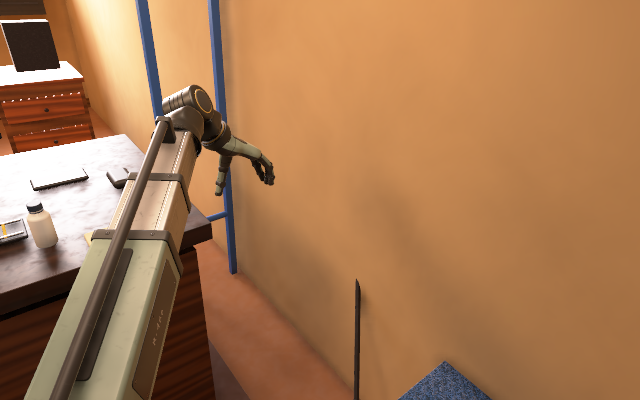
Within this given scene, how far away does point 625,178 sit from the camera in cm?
62.2

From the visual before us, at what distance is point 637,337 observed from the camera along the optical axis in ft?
2.207

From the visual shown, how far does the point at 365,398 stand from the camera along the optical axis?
142.5 centimetres

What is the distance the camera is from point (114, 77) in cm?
292.9

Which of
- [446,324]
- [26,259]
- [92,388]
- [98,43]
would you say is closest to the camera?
[92,388]

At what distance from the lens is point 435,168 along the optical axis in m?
0.900

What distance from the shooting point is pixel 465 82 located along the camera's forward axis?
2.576ft

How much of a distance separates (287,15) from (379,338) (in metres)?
1.001

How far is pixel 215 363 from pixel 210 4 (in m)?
1.295

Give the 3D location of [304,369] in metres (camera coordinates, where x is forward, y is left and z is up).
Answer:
(1.548, 0.059, -0.648)

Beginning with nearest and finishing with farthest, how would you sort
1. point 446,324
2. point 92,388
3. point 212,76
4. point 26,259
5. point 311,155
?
1. point 92,388
2. point 26,259
3. point 446,324
4. point 311,155
5. point 212,76

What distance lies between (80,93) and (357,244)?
2.181 metres

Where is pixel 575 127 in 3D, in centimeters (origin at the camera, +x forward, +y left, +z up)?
(65.6, -41.4, 11.8)

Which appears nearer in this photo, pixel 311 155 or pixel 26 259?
pixel 26 259

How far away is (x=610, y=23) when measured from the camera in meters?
0.582

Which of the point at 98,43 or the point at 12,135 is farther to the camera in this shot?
the point at 98,43

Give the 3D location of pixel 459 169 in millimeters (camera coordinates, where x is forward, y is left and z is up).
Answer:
(852, -294, 64)

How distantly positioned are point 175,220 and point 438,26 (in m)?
0.615

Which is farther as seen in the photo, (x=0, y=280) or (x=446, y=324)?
(x=446, y=324)

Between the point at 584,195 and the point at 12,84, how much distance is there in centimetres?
275.8

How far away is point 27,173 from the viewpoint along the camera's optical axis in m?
1.203

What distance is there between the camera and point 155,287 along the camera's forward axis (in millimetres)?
474

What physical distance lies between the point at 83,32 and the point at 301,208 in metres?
3.018
